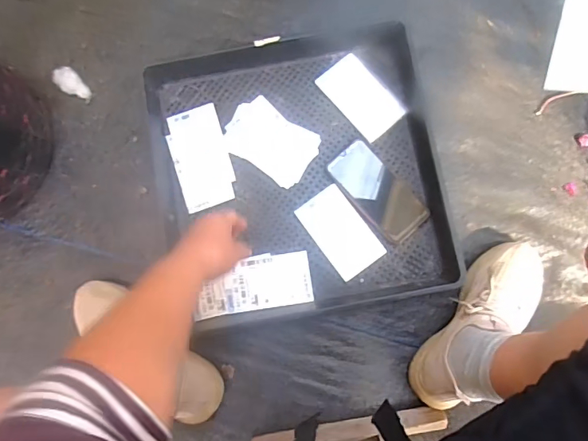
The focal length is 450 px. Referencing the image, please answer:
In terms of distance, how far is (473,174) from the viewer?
697 millimetres

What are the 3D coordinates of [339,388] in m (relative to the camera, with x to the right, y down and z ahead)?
(0.067, 0.251, 0.674)

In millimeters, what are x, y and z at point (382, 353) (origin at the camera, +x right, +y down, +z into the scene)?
(132, 200, 679)

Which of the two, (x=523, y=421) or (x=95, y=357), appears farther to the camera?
(x=523, y=421)

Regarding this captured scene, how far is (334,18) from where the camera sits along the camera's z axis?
73.3 cm

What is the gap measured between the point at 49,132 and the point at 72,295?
0.262 metres

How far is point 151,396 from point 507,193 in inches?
23.62

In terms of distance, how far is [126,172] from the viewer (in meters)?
0.715

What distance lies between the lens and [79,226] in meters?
0.713

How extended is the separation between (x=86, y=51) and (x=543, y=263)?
0.781 m

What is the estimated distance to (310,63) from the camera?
0.719 metres

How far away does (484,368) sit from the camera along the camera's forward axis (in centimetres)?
51.9

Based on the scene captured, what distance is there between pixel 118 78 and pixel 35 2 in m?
0.201

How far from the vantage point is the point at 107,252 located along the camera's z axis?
27.71 inches

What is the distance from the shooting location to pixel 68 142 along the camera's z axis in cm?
72.1

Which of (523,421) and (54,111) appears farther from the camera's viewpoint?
(54,111)

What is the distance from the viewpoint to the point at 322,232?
695mm

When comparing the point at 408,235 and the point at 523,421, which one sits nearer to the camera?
the point at 523,421

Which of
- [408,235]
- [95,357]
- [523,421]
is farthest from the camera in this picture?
[408,235]

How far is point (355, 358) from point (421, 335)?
104 millimetres

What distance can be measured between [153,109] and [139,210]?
6.22 inches

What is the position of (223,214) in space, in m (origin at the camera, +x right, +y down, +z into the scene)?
(-0.085, -0.007, 0.545)

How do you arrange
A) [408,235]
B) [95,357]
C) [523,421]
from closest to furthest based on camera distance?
[95,357] < [523,421] < [408,235]
